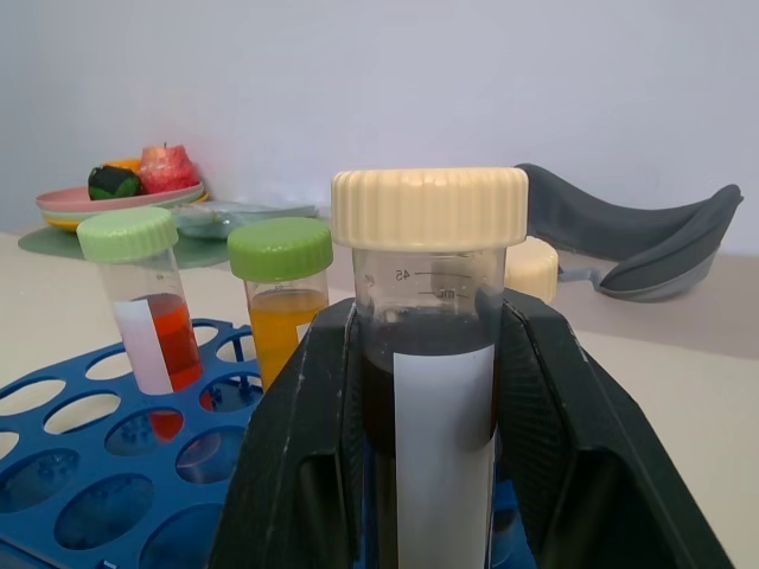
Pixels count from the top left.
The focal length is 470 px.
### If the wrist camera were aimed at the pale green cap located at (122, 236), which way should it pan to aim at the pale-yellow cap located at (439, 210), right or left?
right

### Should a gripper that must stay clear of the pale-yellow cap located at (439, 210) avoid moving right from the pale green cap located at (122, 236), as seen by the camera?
yes

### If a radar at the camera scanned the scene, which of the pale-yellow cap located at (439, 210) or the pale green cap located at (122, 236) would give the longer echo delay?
the pale green cap

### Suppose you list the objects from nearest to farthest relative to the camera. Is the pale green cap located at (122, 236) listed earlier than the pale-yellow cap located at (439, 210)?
no

